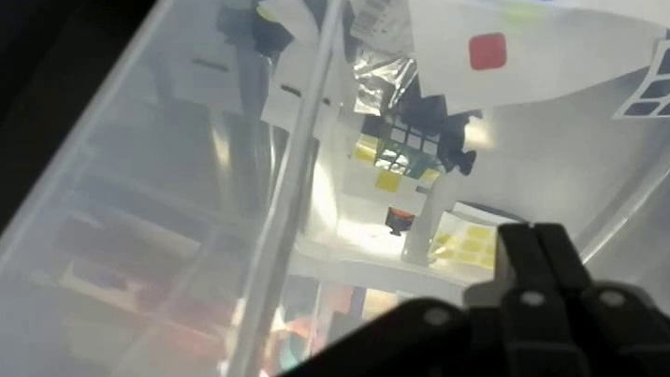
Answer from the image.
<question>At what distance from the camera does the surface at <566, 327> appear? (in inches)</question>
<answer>about 4.5 in</answer>
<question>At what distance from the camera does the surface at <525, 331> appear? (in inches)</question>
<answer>about 4.4 in</answer>
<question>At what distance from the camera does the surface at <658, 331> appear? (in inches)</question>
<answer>about 4.4 in</answer>
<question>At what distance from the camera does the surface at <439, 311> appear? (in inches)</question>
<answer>about 4.7 in</answer>
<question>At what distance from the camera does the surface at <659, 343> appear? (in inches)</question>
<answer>about 4.1 in</answer>
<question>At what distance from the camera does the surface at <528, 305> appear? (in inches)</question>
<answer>about 4.8 in</answer>
